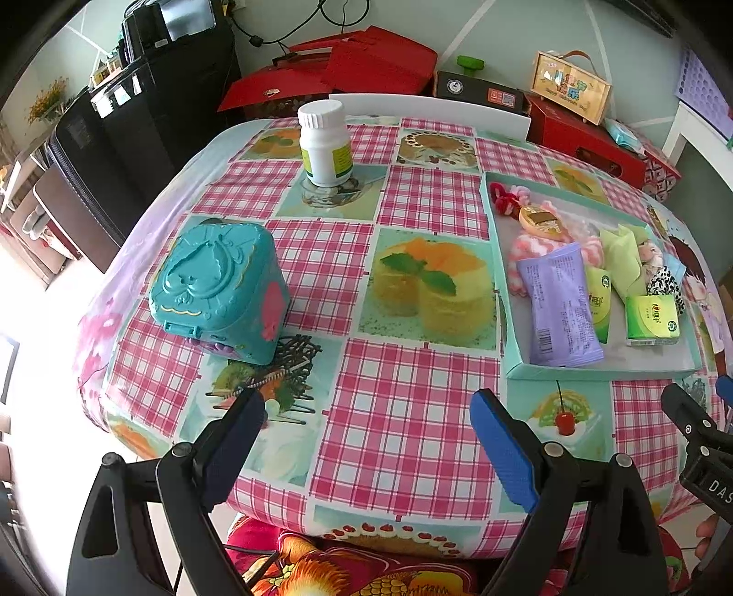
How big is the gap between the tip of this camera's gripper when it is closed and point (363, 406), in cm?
6.8

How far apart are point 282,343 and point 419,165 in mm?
282

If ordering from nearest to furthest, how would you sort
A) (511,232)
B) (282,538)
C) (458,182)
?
(282,538)
(511,232)
(458,182)

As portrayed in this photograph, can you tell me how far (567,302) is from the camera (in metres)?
0.18

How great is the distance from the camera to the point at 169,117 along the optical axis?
417 mm

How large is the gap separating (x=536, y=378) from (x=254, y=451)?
218 millimetres

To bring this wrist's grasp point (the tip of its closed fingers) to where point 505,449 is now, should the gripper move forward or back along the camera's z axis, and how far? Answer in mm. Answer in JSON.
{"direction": "back", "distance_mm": 55}

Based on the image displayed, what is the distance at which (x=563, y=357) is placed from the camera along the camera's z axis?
6.74 inches

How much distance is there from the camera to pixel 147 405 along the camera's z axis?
0.630ft

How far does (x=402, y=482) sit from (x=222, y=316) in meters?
0.15

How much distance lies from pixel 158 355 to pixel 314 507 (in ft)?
0.65

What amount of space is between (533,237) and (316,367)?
0.22 meters

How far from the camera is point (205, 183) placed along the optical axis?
0.34 metres

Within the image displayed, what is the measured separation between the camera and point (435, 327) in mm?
220

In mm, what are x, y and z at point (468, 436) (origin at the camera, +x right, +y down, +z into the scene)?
(72, 85, 175)

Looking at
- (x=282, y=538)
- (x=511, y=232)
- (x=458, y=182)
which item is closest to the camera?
(x=282, y=538)

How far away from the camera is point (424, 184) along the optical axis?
31.2cm

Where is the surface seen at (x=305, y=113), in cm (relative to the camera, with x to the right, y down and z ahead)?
(-6.2, -20.9, 23.2)

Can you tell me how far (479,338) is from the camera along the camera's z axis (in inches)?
8.35

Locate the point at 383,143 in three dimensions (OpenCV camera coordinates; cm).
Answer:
(2.7, -25.7, 36.4)

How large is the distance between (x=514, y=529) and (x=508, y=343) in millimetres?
139

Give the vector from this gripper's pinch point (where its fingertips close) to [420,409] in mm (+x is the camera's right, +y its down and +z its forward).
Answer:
(39, 31, 58)

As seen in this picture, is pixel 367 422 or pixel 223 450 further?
pixel 367 422

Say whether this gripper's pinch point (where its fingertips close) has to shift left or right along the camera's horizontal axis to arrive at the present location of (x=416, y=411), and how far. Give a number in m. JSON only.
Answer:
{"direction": "right", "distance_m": 0.036}

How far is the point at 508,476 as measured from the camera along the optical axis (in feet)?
0.23

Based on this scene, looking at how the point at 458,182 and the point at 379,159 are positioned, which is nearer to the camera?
the point at 458,182

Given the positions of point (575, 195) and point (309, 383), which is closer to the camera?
point (309, 383)
